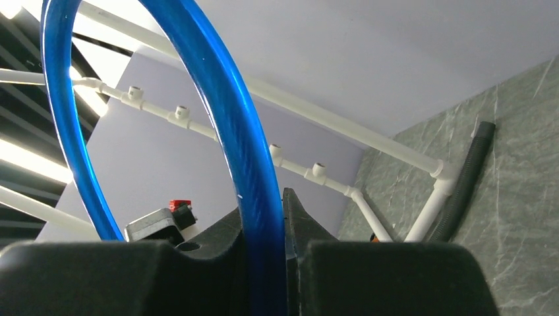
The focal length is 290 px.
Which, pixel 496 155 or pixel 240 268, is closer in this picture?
pixel 240 268

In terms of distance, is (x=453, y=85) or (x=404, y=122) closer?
(x=453, y=85)

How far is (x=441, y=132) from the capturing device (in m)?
0.61

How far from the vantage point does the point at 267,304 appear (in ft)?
0.28

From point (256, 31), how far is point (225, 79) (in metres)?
0.65

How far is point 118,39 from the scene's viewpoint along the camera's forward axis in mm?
945

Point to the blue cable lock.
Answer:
(258, 191)

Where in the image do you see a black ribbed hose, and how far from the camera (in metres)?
(468, 178), 0.462 metres

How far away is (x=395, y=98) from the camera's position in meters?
0.68

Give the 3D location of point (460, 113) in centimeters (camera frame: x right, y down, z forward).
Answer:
(35.8, -8.8, 57.8)

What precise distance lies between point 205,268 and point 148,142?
3.239 feet

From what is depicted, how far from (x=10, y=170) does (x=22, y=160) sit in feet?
0.36

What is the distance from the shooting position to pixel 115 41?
967 mm

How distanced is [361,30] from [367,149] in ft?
1.75

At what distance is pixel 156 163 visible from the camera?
92.4 centimetres

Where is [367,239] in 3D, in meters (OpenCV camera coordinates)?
(0.215, 0.214, 0.740)

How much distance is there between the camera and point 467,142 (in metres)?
0.52

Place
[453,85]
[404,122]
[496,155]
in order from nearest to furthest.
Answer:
[496,155]
[453,85]
[404,122]

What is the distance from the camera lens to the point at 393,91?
0.66 meters
